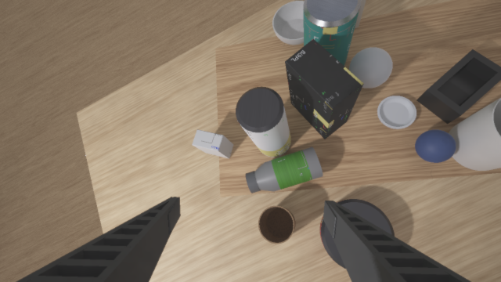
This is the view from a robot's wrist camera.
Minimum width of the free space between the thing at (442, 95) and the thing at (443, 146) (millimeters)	26 mm
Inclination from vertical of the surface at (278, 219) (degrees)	90 degrees
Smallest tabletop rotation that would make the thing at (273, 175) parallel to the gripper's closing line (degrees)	17 degrees
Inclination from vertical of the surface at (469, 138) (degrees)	1 degree
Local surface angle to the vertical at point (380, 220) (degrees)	89 degrees
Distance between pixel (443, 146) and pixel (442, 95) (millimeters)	71 mm
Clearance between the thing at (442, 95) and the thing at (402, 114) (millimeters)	12 mm
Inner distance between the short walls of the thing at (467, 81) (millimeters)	66 mm
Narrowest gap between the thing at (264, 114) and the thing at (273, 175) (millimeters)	6 mm
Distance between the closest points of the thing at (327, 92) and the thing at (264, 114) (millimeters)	33 mm
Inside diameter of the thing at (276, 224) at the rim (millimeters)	42 mm
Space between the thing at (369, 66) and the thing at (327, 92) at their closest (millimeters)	41 mm
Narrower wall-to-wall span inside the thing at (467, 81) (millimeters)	33 mm
